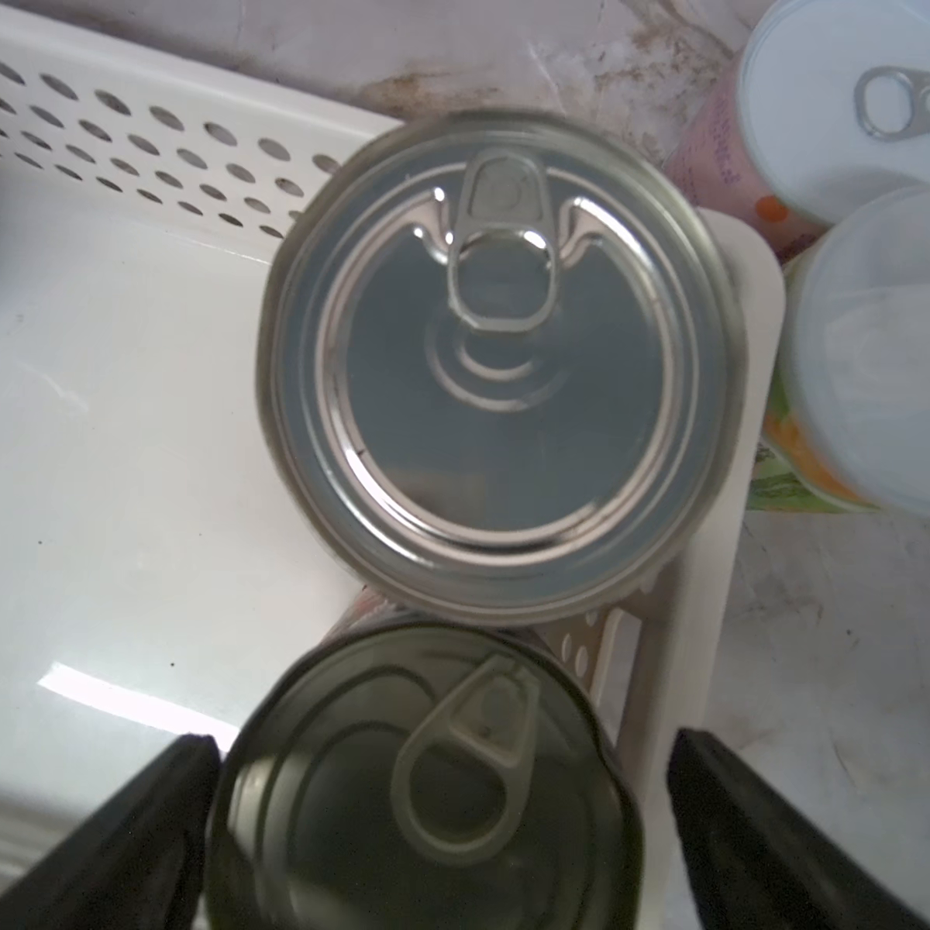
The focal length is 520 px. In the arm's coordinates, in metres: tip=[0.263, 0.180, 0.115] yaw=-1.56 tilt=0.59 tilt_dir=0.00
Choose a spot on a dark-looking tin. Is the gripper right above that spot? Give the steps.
Dark-looking tin: pixel (423, 789)
Spot straight below the gripper: (452, 760)
Error right in the image ≈ -0.005 m
Error up in the image ≈ -0.001 m
Image right, in the arm's axes = (cos(yaw), sin(yaw)) = (cos(-1.56), sin(-1.56)) = (0.011, -1.000)
Image up, in the arm's axes = (-sin(yaw), cos(yaw)) = (1.000, 0.011)
Move = error right × image right + error up × image up = -0.005 × (0.011, -1.000) + (-0.001) × (1.000, 0.011) = (-0.001, 0.005) m
Target = tip + move = (0.263, 0.180) + (-0.001, 0.005) = (0.262, 0.185) m
Length of the move = √((-0.001)² + 0.005²) = 0.005 m
Lined up (within 0.02 m)? 0.005 < 0.02, so yes
